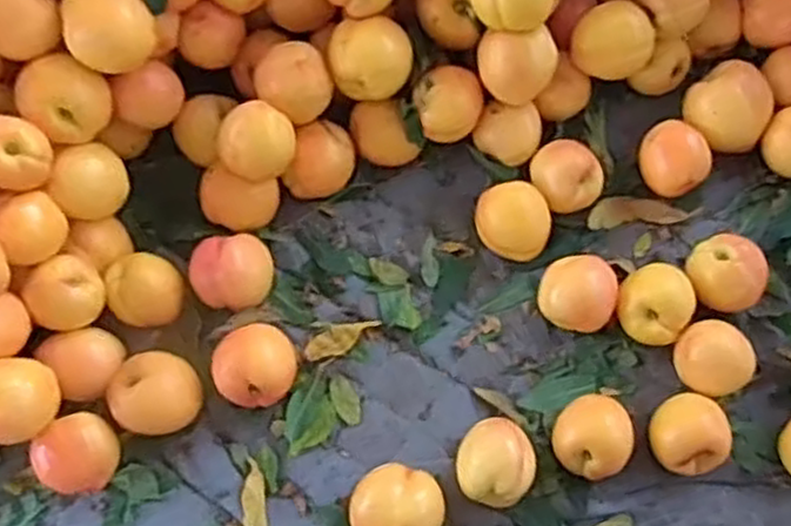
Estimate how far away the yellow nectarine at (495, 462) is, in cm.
65.3
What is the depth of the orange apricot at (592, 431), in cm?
66.2
